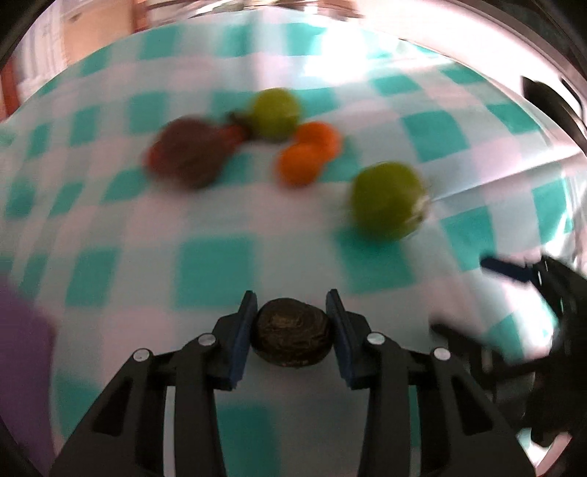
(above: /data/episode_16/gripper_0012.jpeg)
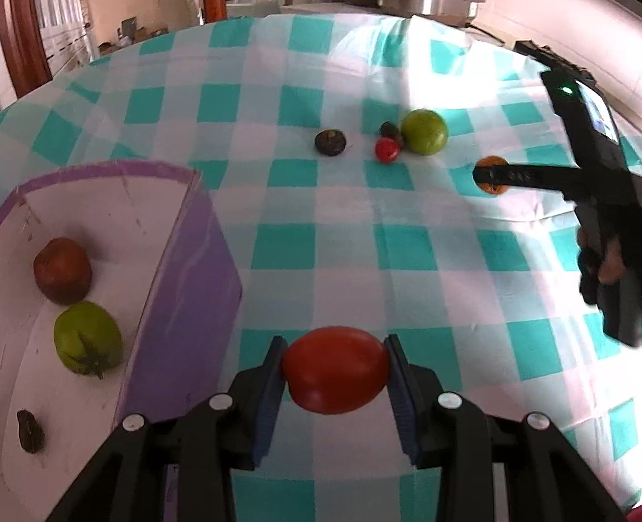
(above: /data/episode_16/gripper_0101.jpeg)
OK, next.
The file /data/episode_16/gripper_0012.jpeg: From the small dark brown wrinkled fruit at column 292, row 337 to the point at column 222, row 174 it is 6.5 inches.
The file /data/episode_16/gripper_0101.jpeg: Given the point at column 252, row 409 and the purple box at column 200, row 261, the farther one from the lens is the purple box at column 200, row 261.
